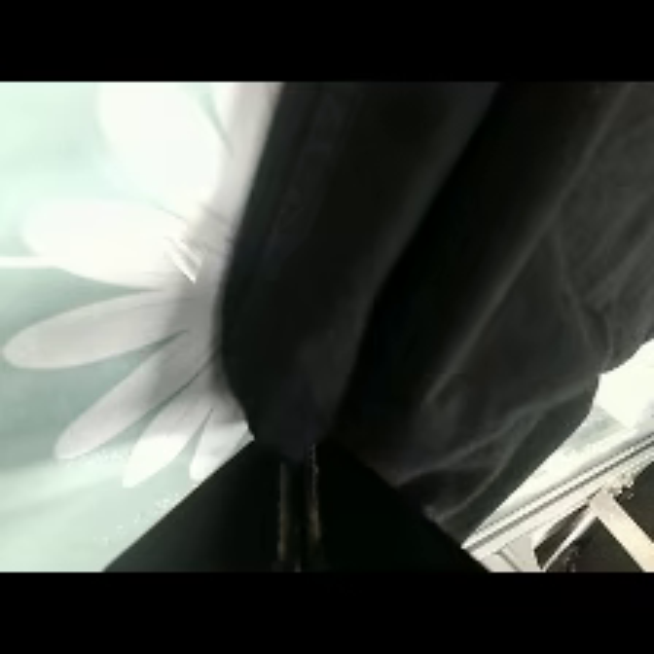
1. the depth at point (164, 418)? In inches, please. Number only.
6.0
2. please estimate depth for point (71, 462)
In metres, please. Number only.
0.143
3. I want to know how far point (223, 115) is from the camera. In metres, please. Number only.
0.113
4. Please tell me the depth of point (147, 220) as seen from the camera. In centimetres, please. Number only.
11.7
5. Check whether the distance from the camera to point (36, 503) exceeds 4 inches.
Yep.
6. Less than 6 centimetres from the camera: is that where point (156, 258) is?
Nope.
